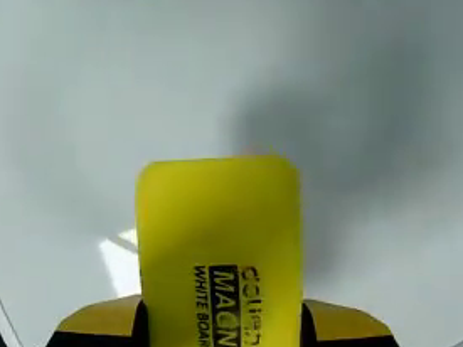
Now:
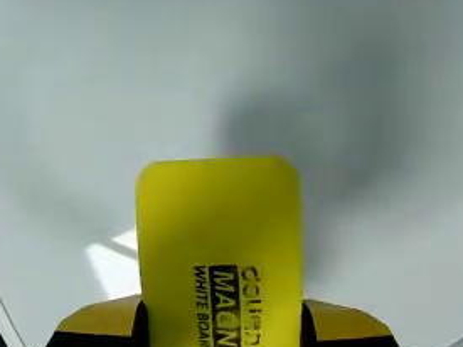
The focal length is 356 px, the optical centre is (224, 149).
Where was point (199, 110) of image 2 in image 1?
[198, 105]
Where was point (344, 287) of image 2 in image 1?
[344, 292]
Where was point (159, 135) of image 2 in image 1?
[156, 130]
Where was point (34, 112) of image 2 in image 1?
[35, 105]
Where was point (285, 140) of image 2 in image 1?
[285, 137]
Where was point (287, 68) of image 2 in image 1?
[289, 62]
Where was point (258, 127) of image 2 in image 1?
[258, 123]
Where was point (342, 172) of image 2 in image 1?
[345, 172]
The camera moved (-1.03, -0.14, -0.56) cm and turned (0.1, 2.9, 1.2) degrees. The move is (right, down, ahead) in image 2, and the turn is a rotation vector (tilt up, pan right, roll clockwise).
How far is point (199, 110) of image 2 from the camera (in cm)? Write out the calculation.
Match in image 1: (198, 105)
Lens distortion: small
Corrected for the turn = (198, 105) rotated by (-0.1, -2.9, -1.2) degrees = (179, 106)
Parallax in x = 179 - 199 = -20 px
Pixels from centre = 179 - 224 = -45 px
Depth = (focal length × move right - pixels from centre × move ahead) / parallax = (356 × (-1.03) - (-45) × (-0.56)) / (-20) = (-366.68 - 25.2) / (-20) = -391.88 / (-20) = 19.6 cm
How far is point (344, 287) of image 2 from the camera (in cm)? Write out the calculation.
Match in image 1: (344, 292)
Lens distortion: too large to triangulate
Estimated depth ≈ 18.9 cm
